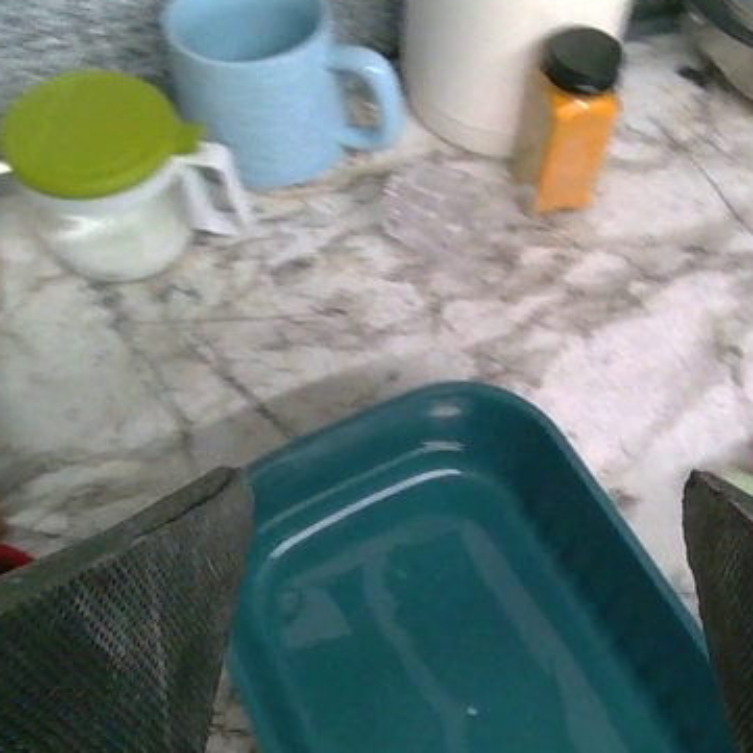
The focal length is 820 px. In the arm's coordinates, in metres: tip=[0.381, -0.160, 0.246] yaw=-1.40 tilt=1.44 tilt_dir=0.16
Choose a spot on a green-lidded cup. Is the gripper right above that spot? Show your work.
Green-lidded cup: at (109, 167)
Where the gripper would land: (397, 722)
Error right in the picture ≈ -0.152 m
Error up in the picture ≈ 0.232 m
Picture right, in the arm's axes = (cos(yaw), sin(yaw)) = (cos(-1.40), sin(-1.40)) = (0.170, -0.985)
Picture up, in the arm's axes = (-sin(yaw), cos(yaw)) = (0.985, 0.170)
Move = error right · picture right + error up · picture up = -0.152 · (0.170, -0.985) + 0.232 · (0.985, 0.170) = (0.203, 0.189) m
Goal = tip + move = (0.381, -0.160) + (0.203, 0.189) = (0.584, 0.029) m
Length of the move = √(0.203² + 0.189²) = 0.277 m
Lined up (within 0.02 m)? 0.277 ≥ 0.02, so no
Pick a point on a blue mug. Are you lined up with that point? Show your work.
Blue mug: at (255, 74)
Where the gripper would land: (397, 722)
Error right in the picture ≈ -0.092 m
Error up in the picture ≈ 0.298 m
Picture right, in the arm's axes = (cos(yaw), sin(yaw)) = (cos(-1.40), sin(-1.40)) = (0.170, -0.985)
Picture up, in the arm's axes = (-sin(yaw), cos(yaw)) = (0.985, 0.170)
Move = error right · picture right + error up · picture up = -0.092 · (0.170, -0.985) + 0.298 · (0.985, 0.170) = (0.278, 0.141) m
Goal = tip + move = (0.381, -0.160) + (0.278, 0.141) = (0.659, -0.019) m
Length of the move = √(0.278² + 0.141²) = 0.312 m
Lined up (within 0.02 m)? 0.312 ≥ 0.02, so no
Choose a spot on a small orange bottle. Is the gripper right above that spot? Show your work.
Small orange bottle: at (570, 119)
Where the gripper would land: (397, 722)
Error right in the picture ≈ 0.075 m
Error up in the picture ≈ 0.296 m
Picture right, in the arm's axes = (cos(yaw), sin(yaw)) = (cos(-1.40), sin(-1.40)) = (0.170, -0.985)
Picture up, in the arm's axes = (-sin(yaw), cos(yaw)) = (0.985, 0.170)
Move = error right · picture right + error up · picture up = 0.075 · (0.170, -0.985) + 0.296 · (0.985, 0.170) = (0.304, -0.024) m
Goal = tip + move = (0.381, -0.160) + (0.304, -0.024) = (0.685, -0.184) m
Length of the move = √(0.304² + (-0.024)²) = 0.305 m
Lined up (within 0.02 m)? 0.305 ≥ 0.02, so no
